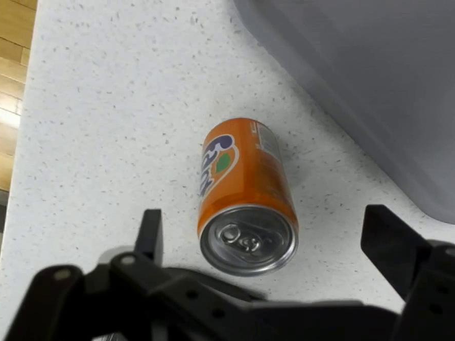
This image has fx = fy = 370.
The counter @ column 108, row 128 and the tray @ column 434, row 101 sit about 23.3 centimetres from each other.
In reality, the Fanta is 5.3 centimetres wide.
The tray sits 25.7 centimetres from the camera.
The z-distance from the camera to the Fanta is 20.0 centimetres.
Looking through the camera, the counter is about 28.5 centimetres away.
